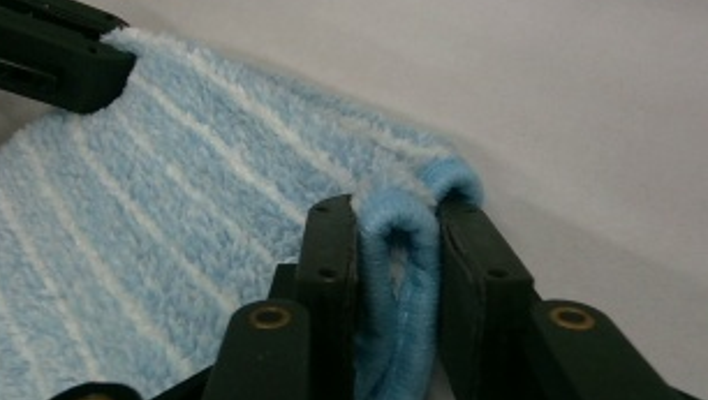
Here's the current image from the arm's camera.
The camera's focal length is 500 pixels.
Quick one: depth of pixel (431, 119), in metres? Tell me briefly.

Pixel (431, 119) lies at roughly 0.131 metres from the camera.

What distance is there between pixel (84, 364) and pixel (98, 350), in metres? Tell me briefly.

Measured point to point, pixel (84, 364) and pixel (98, 350) are 0.004 metres apart.

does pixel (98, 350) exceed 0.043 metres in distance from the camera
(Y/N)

Y

